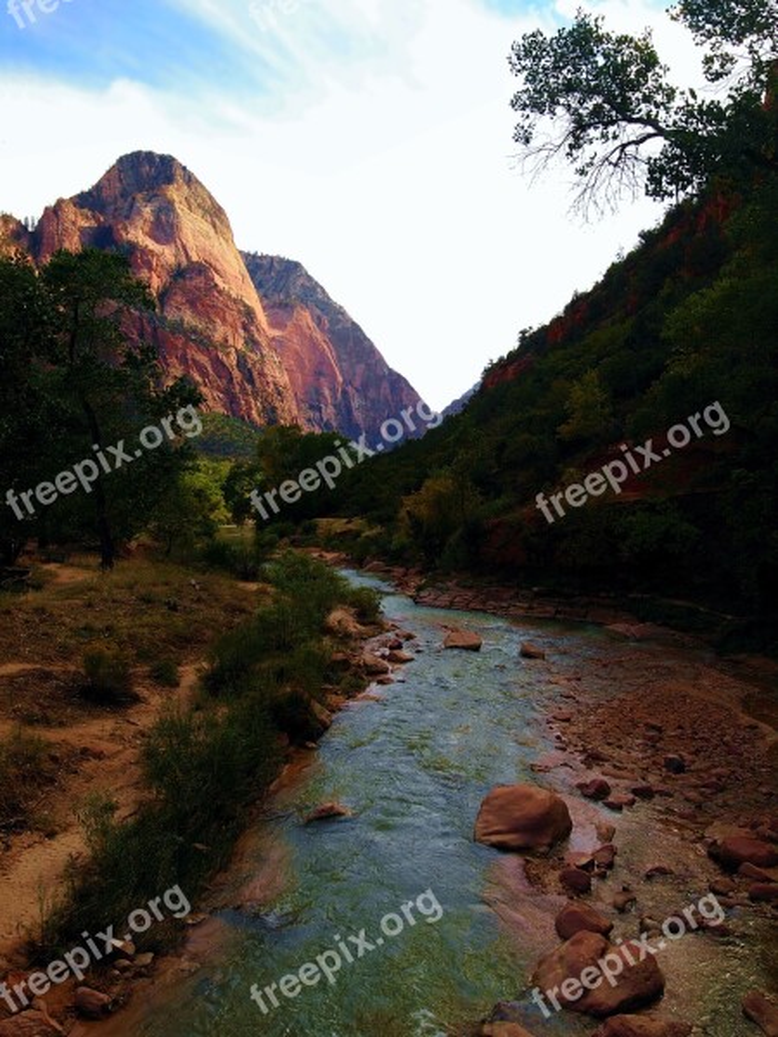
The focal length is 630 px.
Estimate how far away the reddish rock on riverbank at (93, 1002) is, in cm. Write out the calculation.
Endpoints: (73, 1002), (113, 1002)
Actual size: about 33.7 cm
Size in pixels = 113 - 73 = 40 px
Distance = focal length * actual size / size in pixels = 630 * 33.7 / 40 = 530.8 cm
